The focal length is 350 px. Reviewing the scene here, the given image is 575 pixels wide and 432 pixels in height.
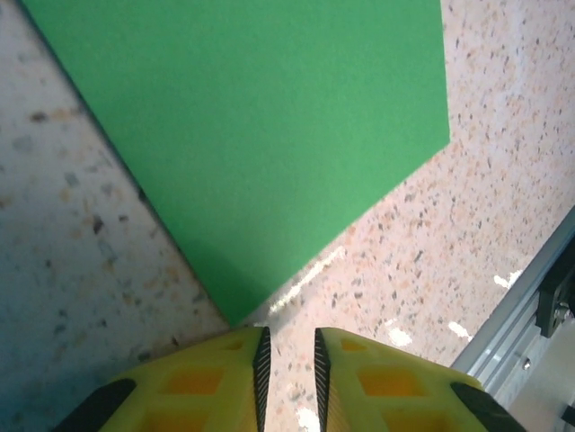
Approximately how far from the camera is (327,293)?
0.354 feet

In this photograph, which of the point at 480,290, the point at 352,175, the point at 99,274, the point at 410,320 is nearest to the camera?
the point at 99,274

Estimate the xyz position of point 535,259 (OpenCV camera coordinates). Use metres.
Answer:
(0.170, 0.030, 0.238)

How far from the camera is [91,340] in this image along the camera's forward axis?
0.221ft

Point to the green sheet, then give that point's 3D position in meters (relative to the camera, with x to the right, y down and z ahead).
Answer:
[269,135], at (-0.004, -0.018, 0.078)

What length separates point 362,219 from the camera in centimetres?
10.8

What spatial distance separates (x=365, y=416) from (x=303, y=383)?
0.214 feet

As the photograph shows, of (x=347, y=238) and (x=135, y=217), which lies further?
(x=347, y=238)

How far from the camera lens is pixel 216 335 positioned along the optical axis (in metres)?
0.086

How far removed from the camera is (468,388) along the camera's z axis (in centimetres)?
6.0

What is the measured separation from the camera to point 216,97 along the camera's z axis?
2.69 inches

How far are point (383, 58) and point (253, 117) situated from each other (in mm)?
42

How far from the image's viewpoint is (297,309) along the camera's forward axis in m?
0.102

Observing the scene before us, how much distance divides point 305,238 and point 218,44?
2.02 inches

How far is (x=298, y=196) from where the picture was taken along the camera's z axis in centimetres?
8.9

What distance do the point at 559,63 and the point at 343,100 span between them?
144mm

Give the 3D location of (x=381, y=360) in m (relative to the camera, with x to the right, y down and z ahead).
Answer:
(0.019, 0.029, 0.070)
